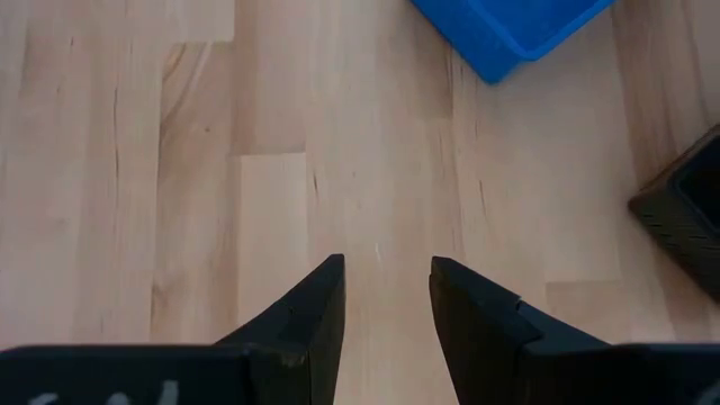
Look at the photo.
1. Is the horizontal gap from the black basket @ (676,204) to the left edge bigger than half the image width?
Yes.
2. If the image centre were the origin and the x-axis pointed right, would the top blue basket @ (503,33)'s x value be positive or negative?
Positive.
